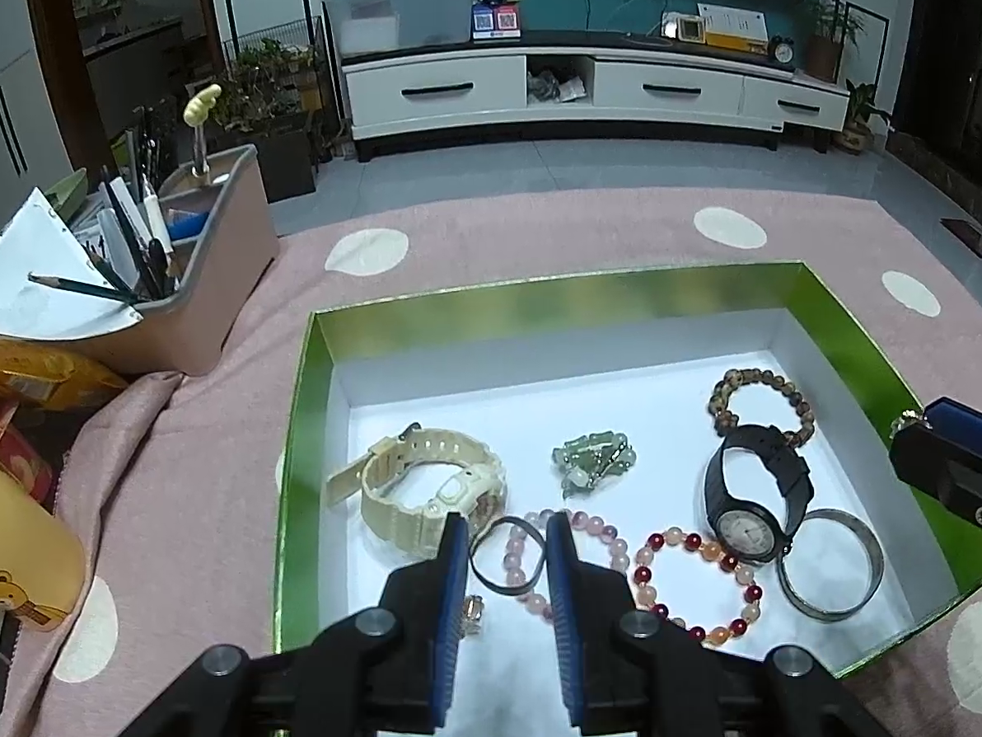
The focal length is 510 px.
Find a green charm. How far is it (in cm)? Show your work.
Location: (588, 457)
Edges: (560, 474), (630, 446)
Span in pixels = √((630 - 560)² + (474 - 446)²) = 75 px
Actual span ≈ 3.7 cm
Depth = focal length × actual span / span in pixels = 510 × 3.7 / 75 = 25.2 cm
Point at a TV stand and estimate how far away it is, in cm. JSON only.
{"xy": [648, 86], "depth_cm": 150.0}
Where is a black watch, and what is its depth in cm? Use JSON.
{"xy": [744, 528], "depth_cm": 20.1}
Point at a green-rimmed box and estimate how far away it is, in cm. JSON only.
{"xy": [525, 368], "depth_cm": 27.9}
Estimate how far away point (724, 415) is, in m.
0.26
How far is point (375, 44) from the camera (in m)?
1.30
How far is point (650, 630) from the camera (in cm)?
7.7
